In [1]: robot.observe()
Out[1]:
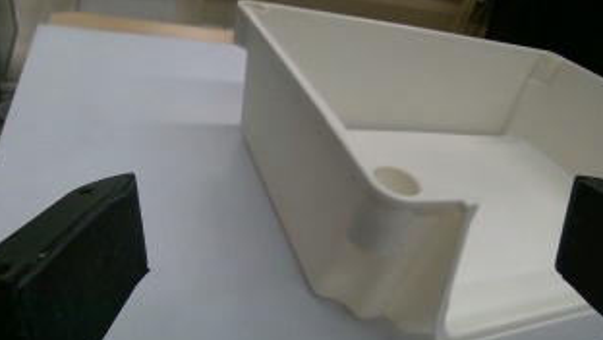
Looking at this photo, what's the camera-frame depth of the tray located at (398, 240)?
14.3 cm
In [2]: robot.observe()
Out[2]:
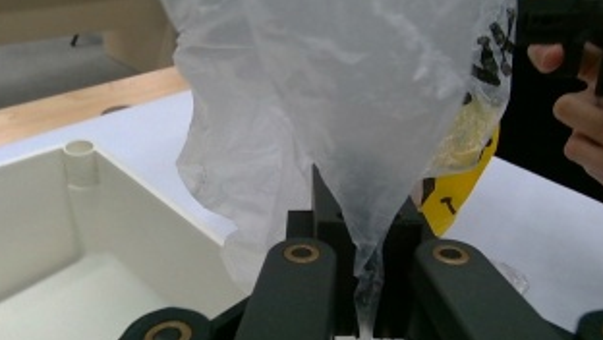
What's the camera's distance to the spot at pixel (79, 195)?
26.6 cm
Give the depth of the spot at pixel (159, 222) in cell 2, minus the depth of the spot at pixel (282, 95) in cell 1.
3.5 cm
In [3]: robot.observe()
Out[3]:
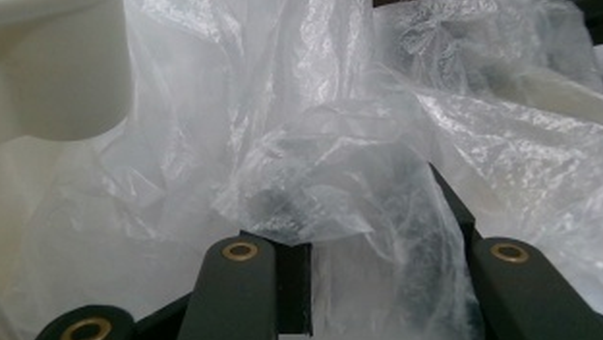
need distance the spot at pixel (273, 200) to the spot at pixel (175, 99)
7.9 cm
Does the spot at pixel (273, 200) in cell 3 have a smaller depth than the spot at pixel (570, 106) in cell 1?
yep
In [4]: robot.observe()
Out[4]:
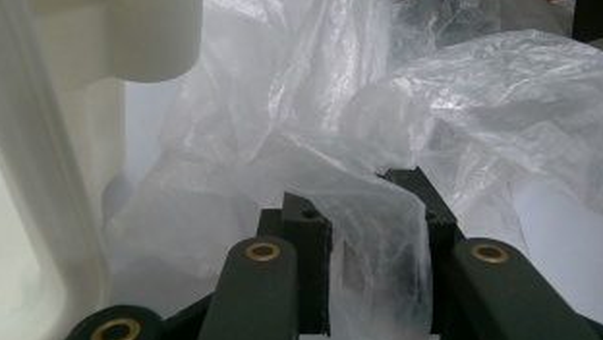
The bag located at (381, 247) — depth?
7.8 cm
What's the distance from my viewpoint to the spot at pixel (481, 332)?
5.9 cm
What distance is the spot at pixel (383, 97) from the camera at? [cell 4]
12.0 cm
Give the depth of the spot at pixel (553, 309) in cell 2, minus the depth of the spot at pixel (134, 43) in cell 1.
-8.2 cm
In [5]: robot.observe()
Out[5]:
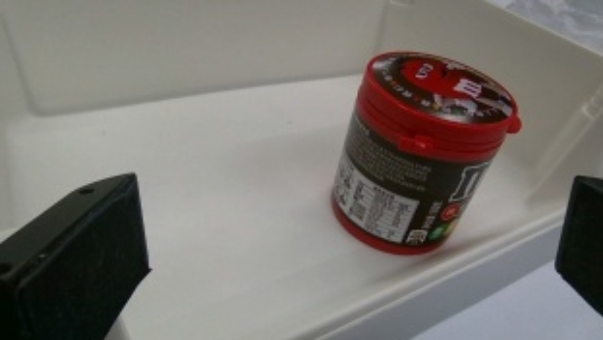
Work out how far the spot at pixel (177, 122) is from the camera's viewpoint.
25.6 cm
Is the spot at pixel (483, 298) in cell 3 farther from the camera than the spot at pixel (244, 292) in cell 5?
nope
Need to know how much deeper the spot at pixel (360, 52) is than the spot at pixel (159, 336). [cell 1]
13.6 cm
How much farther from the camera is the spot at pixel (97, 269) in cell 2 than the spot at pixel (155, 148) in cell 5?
4.5 cm
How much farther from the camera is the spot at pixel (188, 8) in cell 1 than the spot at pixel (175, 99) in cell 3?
149.7 cm
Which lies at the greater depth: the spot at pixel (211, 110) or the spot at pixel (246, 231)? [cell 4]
the spot at pixel (211, 110)
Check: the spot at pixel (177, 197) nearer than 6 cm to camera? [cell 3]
nope
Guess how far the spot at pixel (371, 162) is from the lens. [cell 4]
9.3 cm
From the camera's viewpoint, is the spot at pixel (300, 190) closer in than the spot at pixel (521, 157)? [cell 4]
yep
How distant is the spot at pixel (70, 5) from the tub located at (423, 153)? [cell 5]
19.7 cm
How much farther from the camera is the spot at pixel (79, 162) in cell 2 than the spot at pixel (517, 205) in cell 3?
12.6 cm
